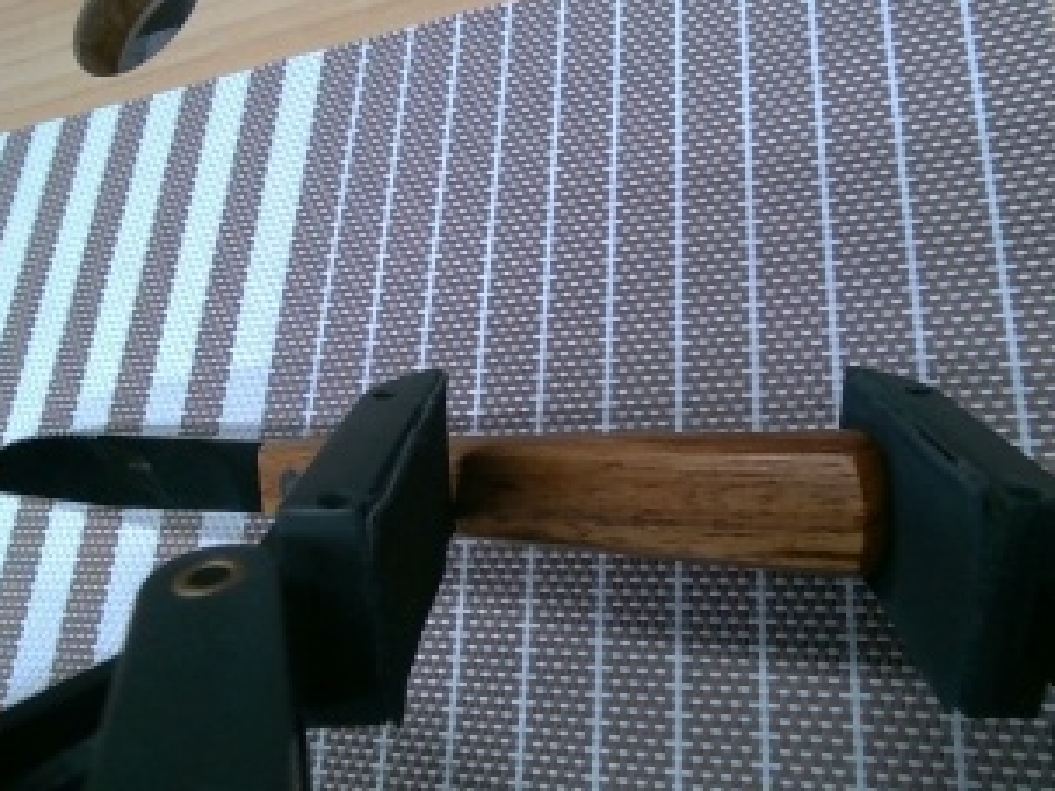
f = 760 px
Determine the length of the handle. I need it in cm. 5.2
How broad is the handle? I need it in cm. 1.4
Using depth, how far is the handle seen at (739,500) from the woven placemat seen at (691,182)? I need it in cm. 7.4
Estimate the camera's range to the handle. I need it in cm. 8.6
